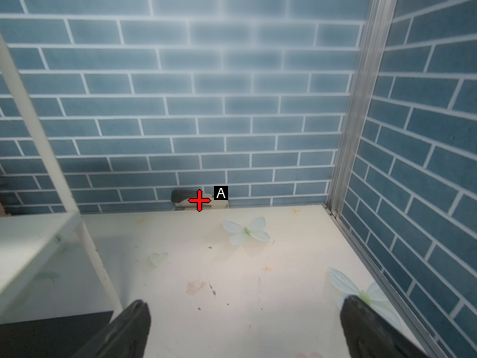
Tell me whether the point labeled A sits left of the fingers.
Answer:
Yes
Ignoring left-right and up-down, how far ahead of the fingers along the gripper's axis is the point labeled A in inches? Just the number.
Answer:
15.2
